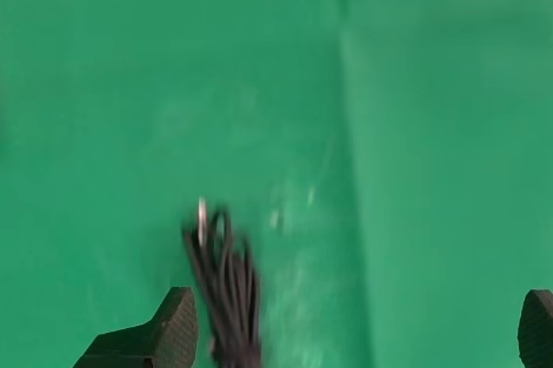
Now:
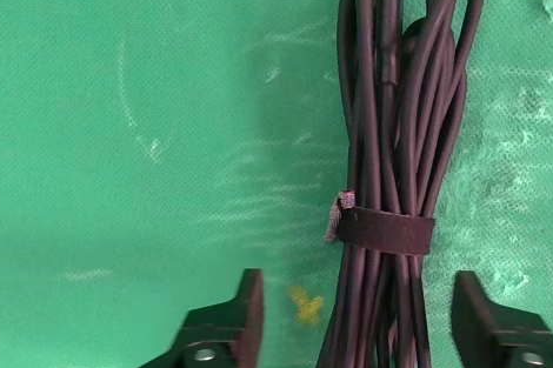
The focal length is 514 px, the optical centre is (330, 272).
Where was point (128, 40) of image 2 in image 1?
[90, 288]
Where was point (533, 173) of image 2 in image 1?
[305, 304]
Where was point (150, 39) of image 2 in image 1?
[100, 285]
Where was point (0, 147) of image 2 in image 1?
[31, 356]
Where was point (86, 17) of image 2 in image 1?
[67, 282]
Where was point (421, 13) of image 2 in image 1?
[226, 247]
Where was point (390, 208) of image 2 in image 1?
[230, 343]
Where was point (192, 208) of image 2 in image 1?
hidden
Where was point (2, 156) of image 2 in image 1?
[33, 361]
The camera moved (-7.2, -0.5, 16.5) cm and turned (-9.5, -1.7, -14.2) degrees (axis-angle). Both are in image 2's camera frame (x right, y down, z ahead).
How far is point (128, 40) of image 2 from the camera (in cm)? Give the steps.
In image 1: (90, 288)
Lens distortion: small
Without the rotation = (90, 288) rotated by (9.5, 1.7, 14.2) degrees = (118, 145)
Parallax in y = 145 − 40 = 105 px
Pixels from centre = 145 − 272 = -127 px
Depth = (focal length × move down − pixels from centre × move ahead) ÷ parallax = (514 × (-0.5) − (-127) × 16.5) ÷ 105 = (-257 − (-2095.5)) ÷ 105 = 1838.5 ÷ 105 = 17.5 cm
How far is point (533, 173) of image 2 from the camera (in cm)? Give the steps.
In image 1: (305, 304)
Lens distortion: small
Without the rotation = (305, 304) rotated by (9.5, 1.7, 14.2) degrees = (324, 214)
Parallax in x = 324 − 533 = -209 px
Pixels from centre = 324 − 330 = -6 px
Depth = (focal length × move right − pixels from centre × move ahead) ÷ parallax = (514 × (-7.2) − (-6) × 16.5) ÷ (-209) = (-3700.8 − (-99)) ÷ (-209) = -3601.8 ÷ (-209) = 17.2 cm
